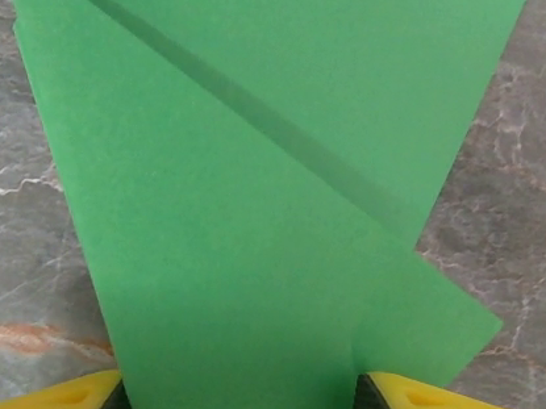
The surface at column 278, row 107 is how far from the surface at column 116, row 276, in m? Digits only.
0.048
Please report the distance between the lens and the surface at column 116, row 276. Measure in m. Digits only.
0.095
Work out how far the surface at column 290, row 293 is from the camera's viewpoint. Measure in m. Digits only.
0.102
how much further back is the surface at column 424, row 111 compared to the surface at column 92, row 175
Measure in m. Digits only.
0.021
Say the depth of the surface at column 278, row 107. Measure in m. Digits only.
0.109
Distance between the surface at column 92, row 175 and the surface at column 151, row 138 please
Measure in m. Digits only.
0.013
